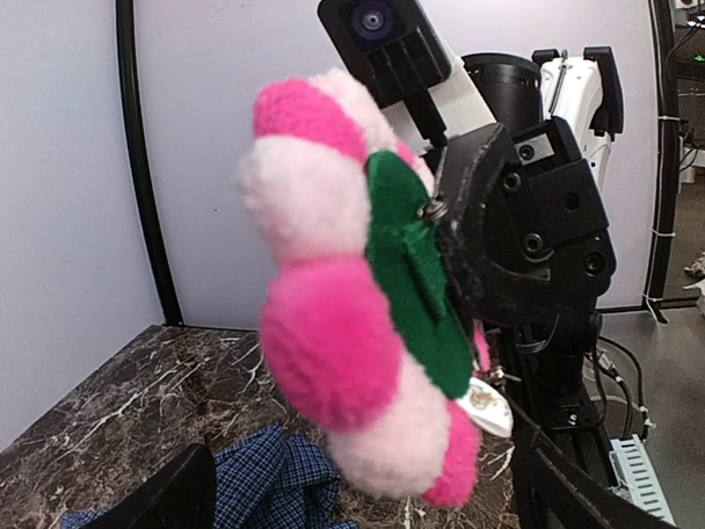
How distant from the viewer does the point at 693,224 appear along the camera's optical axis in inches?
119.08

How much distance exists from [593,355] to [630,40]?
0.52m

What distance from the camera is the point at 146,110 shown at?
28.13 inches

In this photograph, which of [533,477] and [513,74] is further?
[513,74]

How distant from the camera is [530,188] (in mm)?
121

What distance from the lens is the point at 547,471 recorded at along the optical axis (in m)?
0.07

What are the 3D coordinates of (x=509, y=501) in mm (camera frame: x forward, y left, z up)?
(330, -158, -238)

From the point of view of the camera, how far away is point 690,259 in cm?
239.9

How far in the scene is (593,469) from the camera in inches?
13.27

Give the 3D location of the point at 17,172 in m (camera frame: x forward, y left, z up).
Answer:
(0.470, 0.538, 0.146)

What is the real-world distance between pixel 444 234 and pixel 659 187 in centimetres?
71.6

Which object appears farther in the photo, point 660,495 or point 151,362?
point 151,362

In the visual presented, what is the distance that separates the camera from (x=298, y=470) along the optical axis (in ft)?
1.11

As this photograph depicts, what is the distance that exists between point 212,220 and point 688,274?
10.207ft

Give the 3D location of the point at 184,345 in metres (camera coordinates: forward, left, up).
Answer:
(0.708, 0.321, -0.155)

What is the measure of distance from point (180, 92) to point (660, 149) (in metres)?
0.89

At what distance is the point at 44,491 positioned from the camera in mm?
344

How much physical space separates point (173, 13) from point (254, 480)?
80.5 cm

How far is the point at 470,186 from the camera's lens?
7.9cm

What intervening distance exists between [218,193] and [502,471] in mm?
671

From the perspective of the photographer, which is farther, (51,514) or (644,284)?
(644,284)

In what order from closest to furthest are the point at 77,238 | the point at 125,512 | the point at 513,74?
the point at 125,512
the point at 513,74
the point at 77,238

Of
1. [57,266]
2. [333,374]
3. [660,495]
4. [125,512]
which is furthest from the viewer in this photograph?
[57,266]
